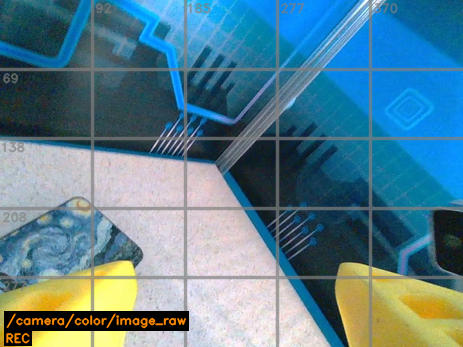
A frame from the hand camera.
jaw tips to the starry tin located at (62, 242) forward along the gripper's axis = 19.1 centimetres
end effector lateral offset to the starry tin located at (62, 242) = left: 20.9 centimetres
